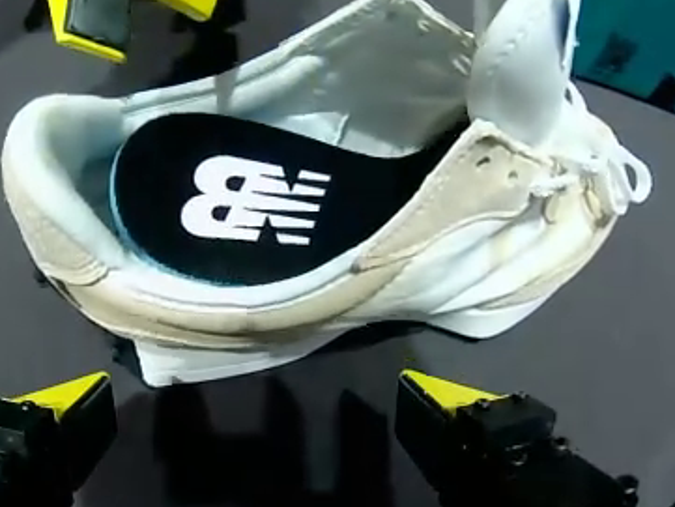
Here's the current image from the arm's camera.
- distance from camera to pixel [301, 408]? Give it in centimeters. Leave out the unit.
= 16
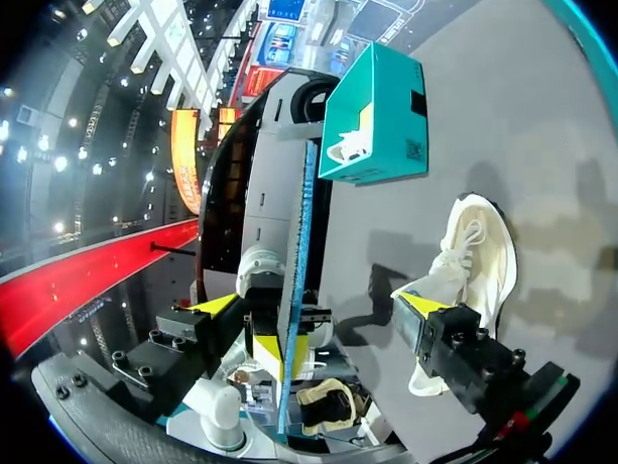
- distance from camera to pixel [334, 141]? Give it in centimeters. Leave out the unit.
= 68
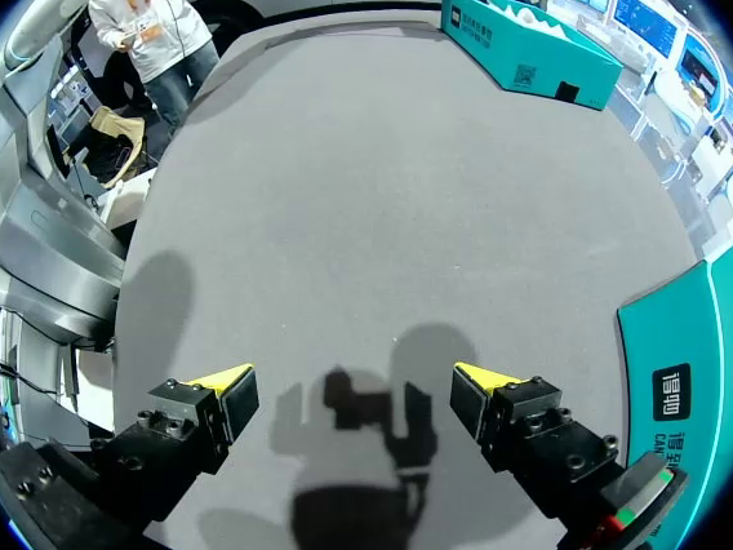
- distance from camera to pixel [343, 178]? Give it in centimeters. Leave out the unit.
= 29
